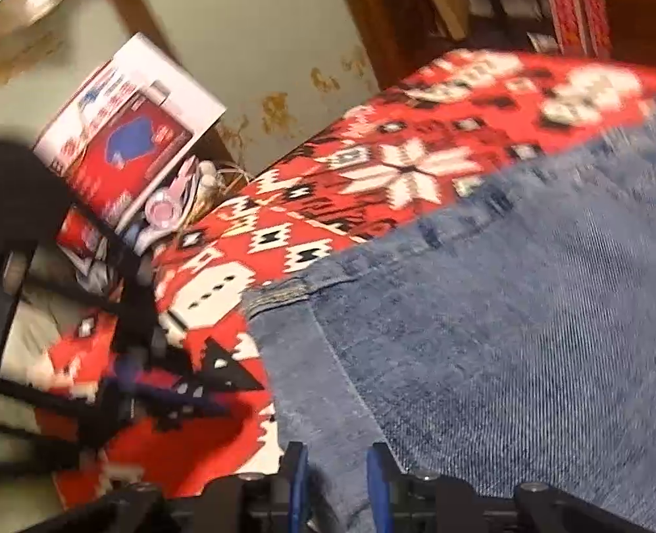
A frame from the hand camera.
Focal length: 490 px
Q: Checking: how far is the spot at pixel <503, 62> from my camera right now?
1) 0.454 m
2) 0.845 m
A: 1
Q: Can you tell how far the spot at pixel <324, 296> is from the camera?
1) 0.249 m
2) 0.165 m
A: 1
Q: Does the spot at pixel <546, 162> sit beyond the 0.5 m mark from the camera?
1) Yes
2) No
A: 2
